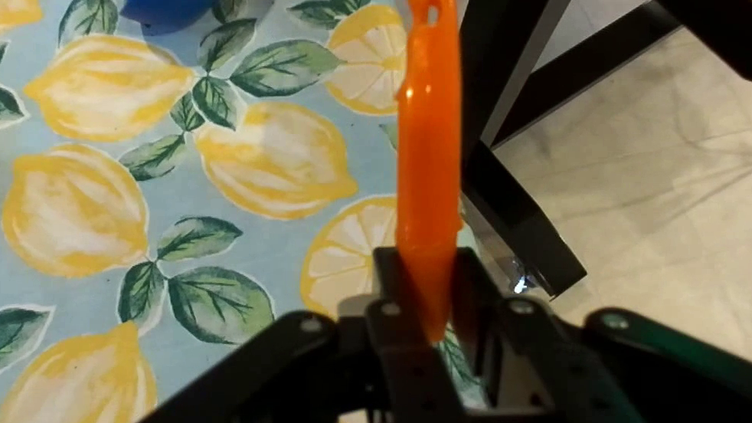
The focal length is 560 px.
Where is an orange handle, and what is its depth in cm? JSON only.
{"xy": [429, 96], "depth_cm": 14.7}
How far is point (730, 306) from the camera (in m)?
1.048
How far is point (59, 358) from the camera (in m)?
0.267
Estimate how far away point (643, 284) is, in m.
1.064
